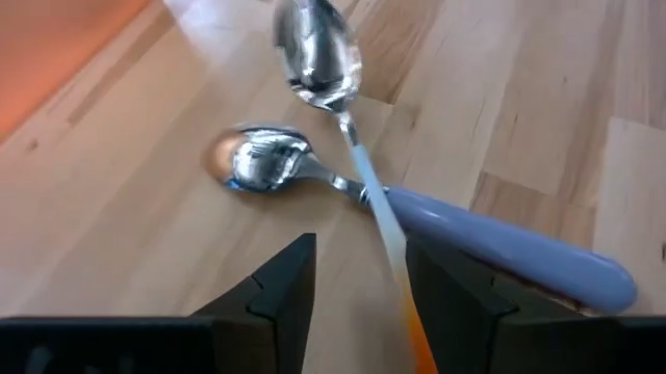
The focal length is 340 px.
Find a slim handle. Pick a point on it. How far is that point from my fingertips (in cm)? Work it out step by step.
Where the fingertips would meet: pixel (366, 249), depth ~ 11.0 cm
Slim handle: pixel (579, 273), depth ~ 10.8 cm
Ahead = object depth - fingertip depth = 10.8 - 11.0 = -0.2 cm
Right of the fingertips ~ 6.9 cm
Down from the fingertips ~ 0.8 cm
Straight-line distance = sqrt(ahead**2 + right**2 + down**2) = sqrt((-0.2)**2 + 6.9**2 + 0.8**2) = 6.9 cm
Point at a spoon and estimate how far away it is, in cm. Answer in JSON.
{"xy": [262, 157], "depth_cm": 13.6}
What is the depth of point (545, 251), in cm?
11.2
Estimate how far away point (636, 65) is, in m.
0.156
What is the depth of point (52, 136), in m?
0.157
